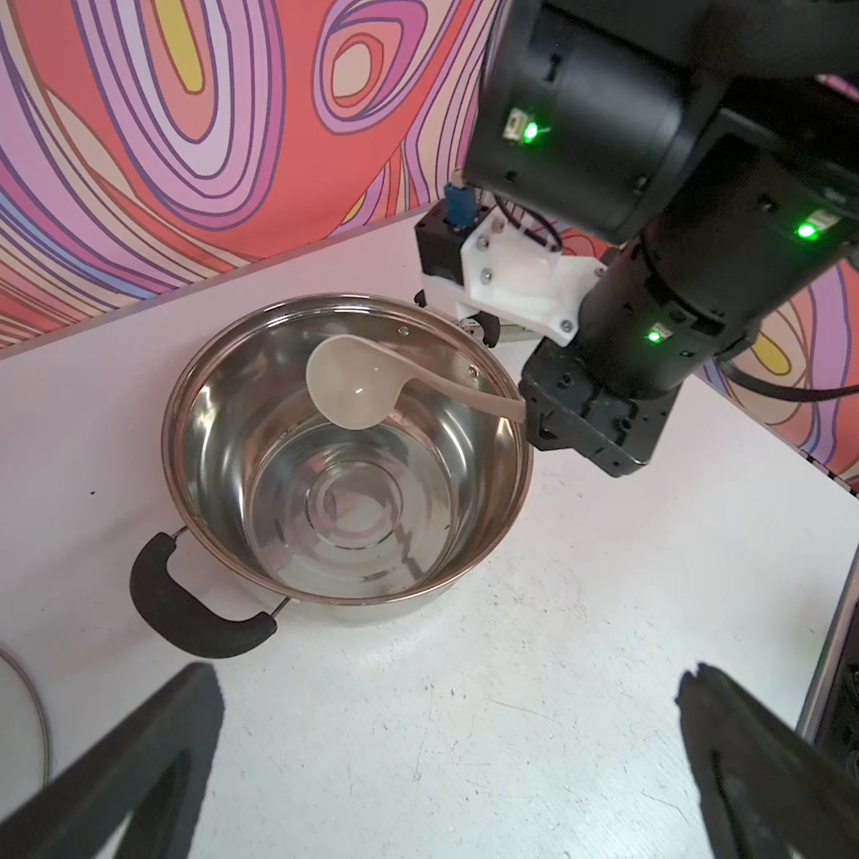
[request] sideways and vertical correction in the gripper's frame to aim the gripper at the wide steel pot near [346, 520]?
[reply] left by 4 in, down by 7 in
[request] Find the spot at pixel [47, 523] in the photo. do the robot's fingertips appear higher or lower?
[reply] lower
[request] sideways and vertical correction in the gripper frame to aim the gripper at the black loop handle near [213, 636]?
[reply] left by 5 in, down by 5 in
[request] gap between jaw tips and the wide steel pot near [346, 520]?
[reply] ~14 in
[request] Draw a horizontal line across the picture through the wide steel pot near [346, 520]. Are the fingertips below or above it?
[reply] below
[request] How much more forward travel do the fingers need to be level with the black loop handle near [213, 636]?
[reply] ~4 in
